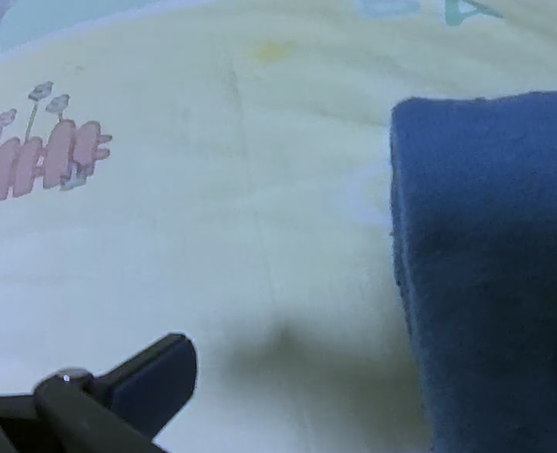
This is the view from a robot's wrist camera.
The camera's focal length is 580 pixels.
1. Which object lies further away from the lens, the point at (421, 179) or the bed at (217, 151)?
the bed at (217, 151)
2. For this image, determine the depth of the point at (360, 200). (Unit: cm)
24.7 cm
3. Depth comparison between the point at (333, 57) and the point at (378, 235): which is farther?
the point at (333, 57)
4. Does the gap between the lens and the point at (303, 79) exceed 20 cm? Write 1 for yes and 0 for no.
1
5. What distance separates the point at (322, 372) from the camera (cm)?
20.4 cm
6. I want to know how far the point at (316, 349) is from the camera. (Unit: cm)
21.0 cm
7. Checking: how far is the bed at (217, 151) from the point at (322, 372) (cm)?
12.4 cm
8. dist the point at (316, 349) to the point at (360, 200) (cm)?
7.1 cm
